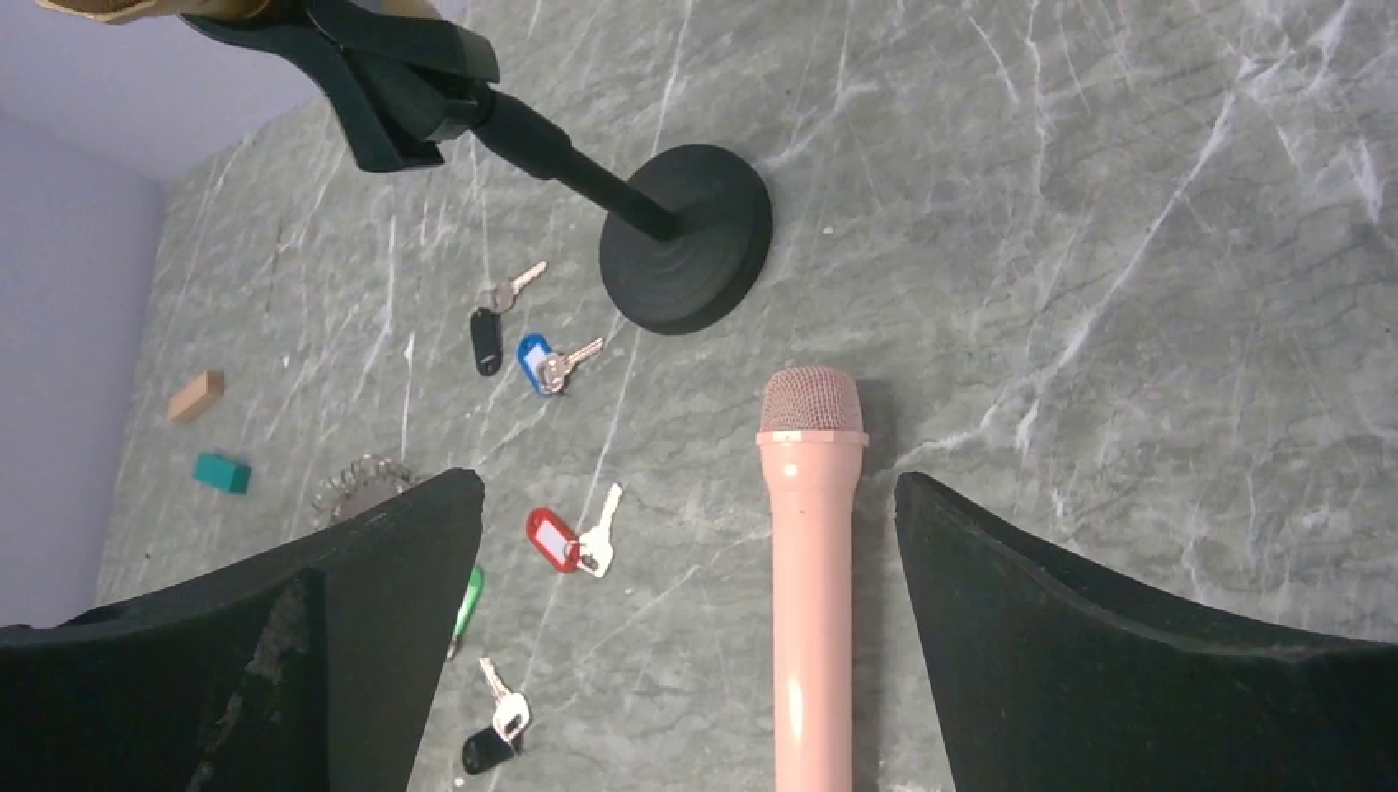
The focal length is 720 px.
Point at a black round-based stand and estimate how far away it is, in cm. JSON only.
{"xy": [676, 281], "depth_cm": 39.3}
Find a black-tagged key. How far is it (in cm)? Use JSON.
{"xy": [487, 347], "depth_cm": 48.3}
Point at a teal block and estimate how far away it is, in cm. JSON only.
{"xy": [225, 474], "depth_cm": 62.6}
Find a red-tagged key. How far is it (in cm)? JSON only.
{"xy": [551, 535], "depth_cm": 42.3}
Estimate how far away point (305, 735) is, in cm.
8.5
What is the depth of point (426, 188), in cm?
56.3
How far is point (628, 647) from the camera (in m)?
0.38
